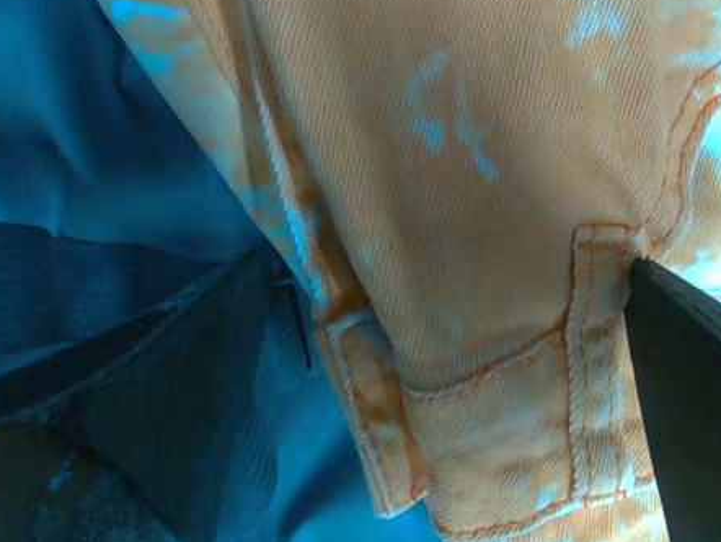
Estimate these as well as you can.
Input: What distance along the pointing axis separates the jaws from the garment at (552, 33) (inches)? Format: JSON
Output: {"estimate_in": 0.8}
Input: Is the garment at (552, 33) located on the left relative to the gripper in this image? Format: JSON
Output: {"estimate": false}
